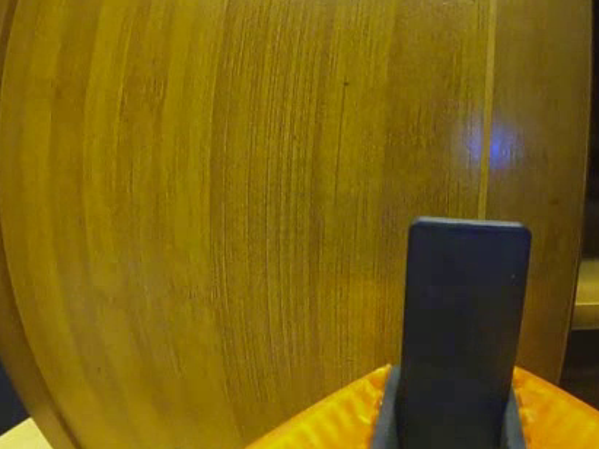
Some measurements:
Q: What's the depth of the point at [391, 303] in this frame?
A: About 153 millimetres.
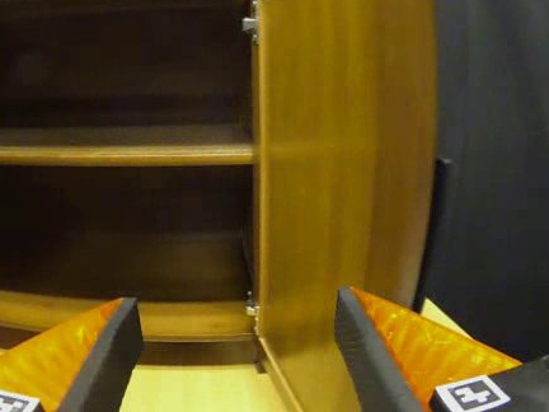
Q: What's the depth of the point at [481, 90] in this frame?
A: About 971 millimetres.
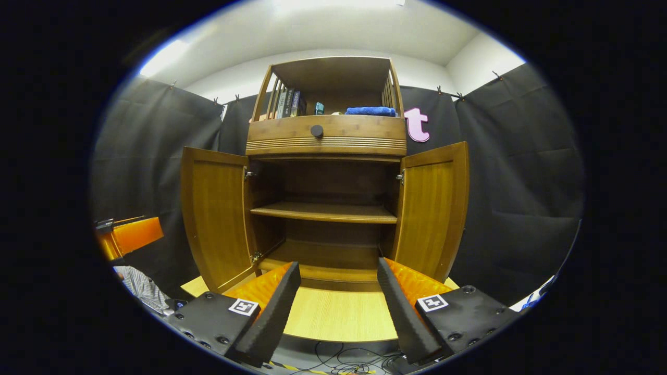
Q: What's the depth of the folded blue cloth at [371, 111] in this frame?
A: About 531 millimetres.
